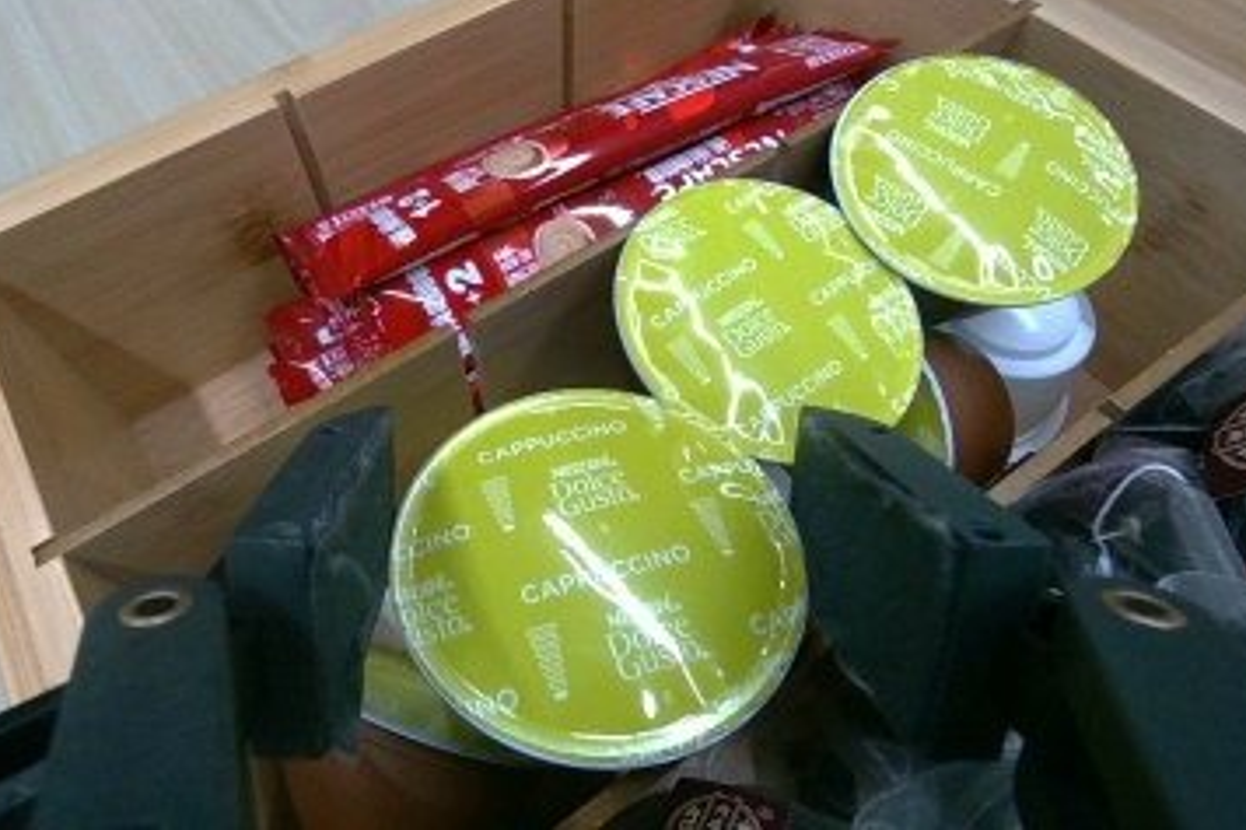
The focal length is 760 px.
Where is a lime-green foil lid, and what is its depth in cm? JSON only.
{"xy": [596, 590], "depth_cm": 7.8}
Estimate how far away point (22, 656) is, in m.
0.101
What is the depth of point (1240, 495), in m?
0.122
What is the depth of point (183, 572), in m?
0.116
